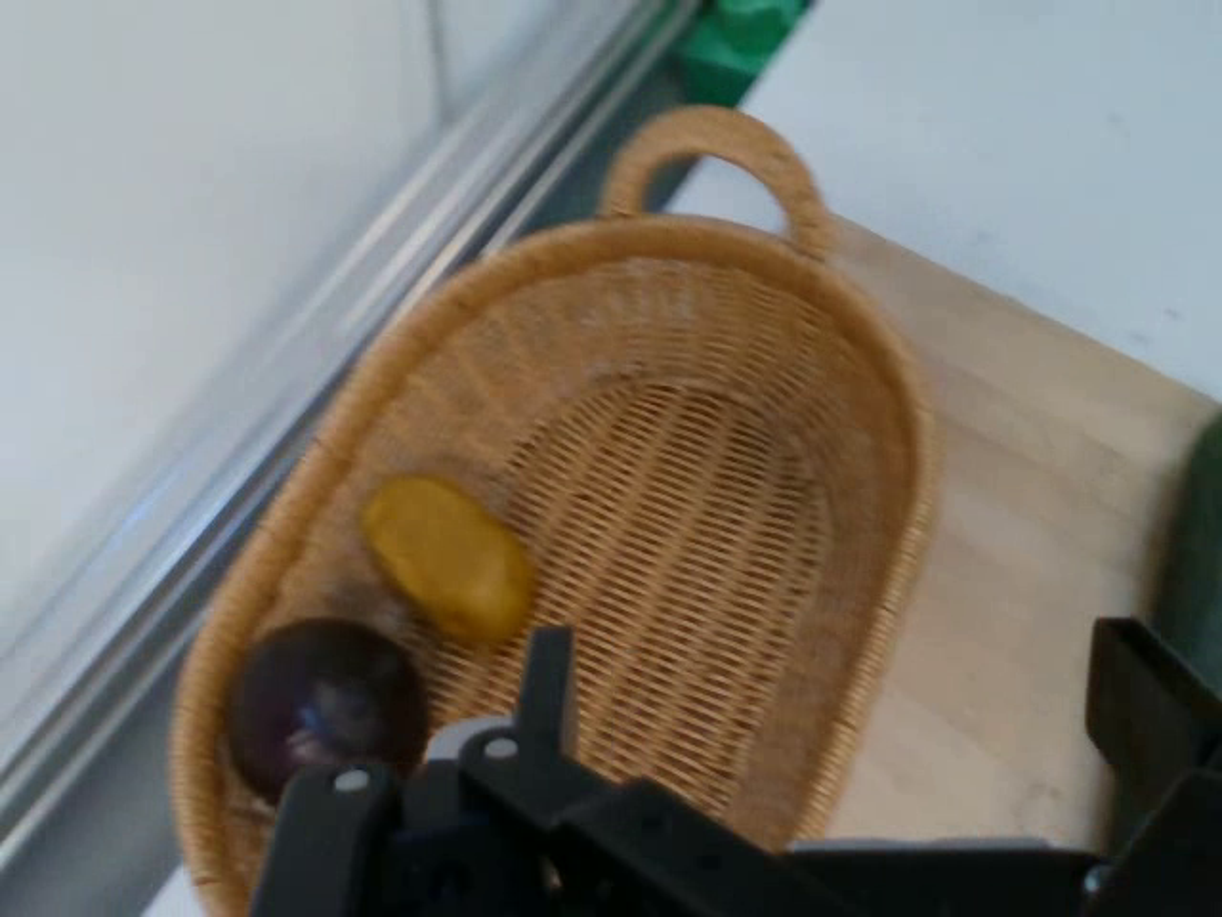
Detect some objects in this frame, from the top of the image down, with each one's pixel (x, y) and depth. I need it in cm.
1. green plastic object: [730, 44], 83.0 cm
2. wicker basket: [713, 455], 53.9 cm
3. yellow potato: [459, 564], 47.9 cm
4. dark purple fruit: [312, 690], 44.3 cm

